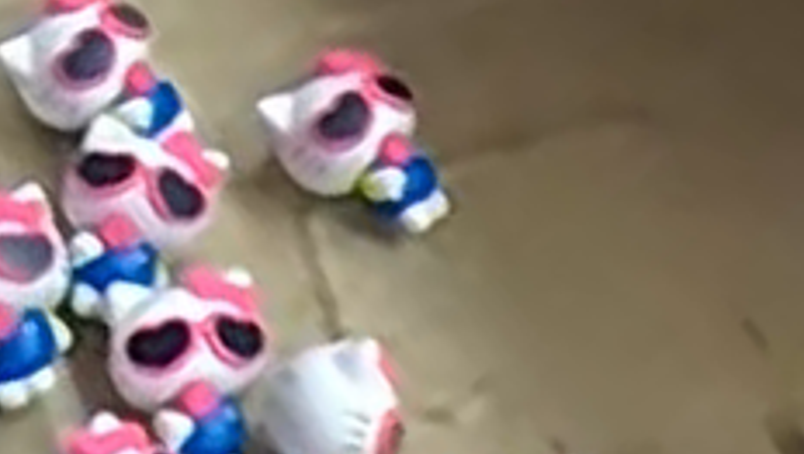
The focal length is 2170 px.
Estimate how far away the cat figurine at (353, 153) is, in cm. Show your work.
Edges: (308, 70), (427, 232)
Physical span ≈ 3.6 cm
Apparent span = √((427 - 308)² + (232 - 70)²) = 201 px
Distance = focal length · physical span / apparent span = 2170 · 3.6 / 201 = 38.9 cm
